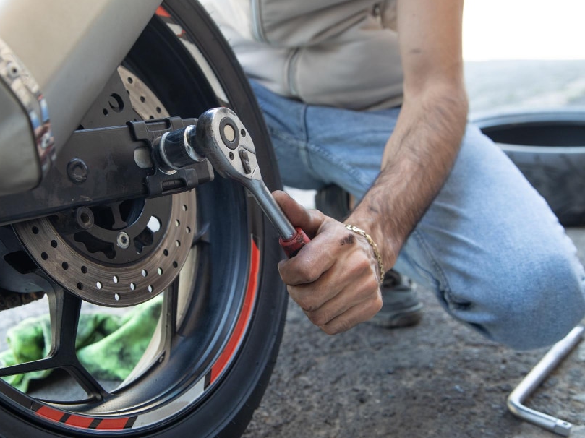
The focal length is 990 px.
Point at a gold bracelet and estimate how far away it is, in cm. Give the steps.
Pixel: (373, 247)
Opposite edges: (345, 222), (383, 281)
Apparent size = √((383 - 345)² + (281 - 222)²) = 70 px
Real size ≈ 6.4 cm
Depth = focal length · real size / apparent size = 990 · 6.4 / 70 = 90.5 cm
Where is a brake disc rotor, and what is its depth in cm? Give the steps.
Pixel: (118, 237)
Opposite edges: (79, 295), (165, 111)
Apparent size = √((165 - 79)² + (295 - 111)²) = 203 px
Real size ≈ 18.5 cm
Depth = focal length · real size / apparent size = 990 · 18.5 / 203 = 90.2 cm
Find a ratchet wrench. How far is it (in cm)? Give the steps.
Pixel: (227, 162)
Opposite edges: (186, 126), (308, 239)
Apparent size = √((308 - 186)² + (239 - 126)²) = 166 px
Real size ≈ 13.5 cm
Depth = focal length · real size / apparent size = 990 · 13.5 / 166 = 80.5 cm
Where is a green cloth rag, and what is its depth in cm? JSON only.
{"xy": [92, 342], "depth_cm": 124.2}
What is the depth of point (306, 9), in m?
1.183
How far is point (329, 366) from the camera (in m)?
1.182
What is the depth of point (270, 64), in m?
1.297
